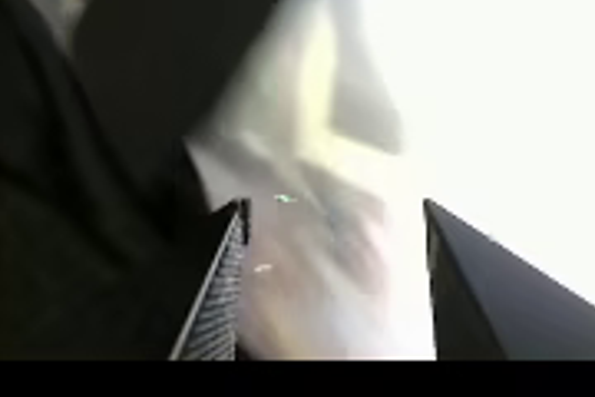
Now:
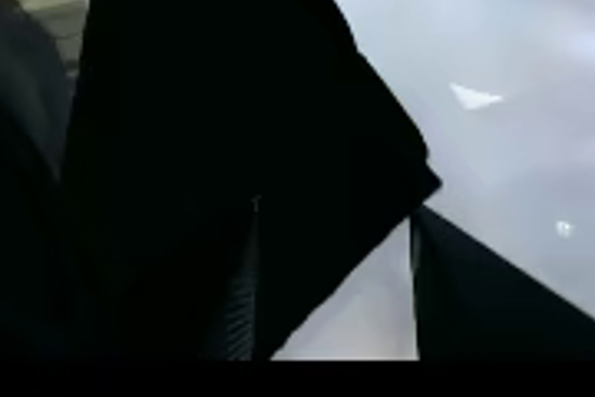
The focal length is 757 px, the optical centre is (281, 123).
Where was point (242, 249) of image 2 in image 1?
on the gripper
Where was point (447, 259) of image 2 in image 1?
on the gripper
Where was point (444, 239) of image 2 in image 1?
on the gripper
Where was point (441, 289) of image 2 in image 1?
on the gripper
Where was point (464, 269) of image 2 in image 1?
on the gripper
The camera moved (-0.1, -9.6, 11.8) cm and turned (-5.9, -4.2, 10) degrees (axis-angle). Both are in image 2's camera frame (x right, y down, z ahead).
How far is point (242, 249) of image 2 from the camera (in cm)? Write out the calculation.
Same point in image 1: it moves with the camera, so can't triangulate
Estimated depth ≈ 14.4 cm
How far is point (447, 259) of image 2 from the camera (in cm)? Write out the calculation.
Same point in image 1: it moves with the camera, so can't triangulate
Estimated depth ≈ 13.9 cm
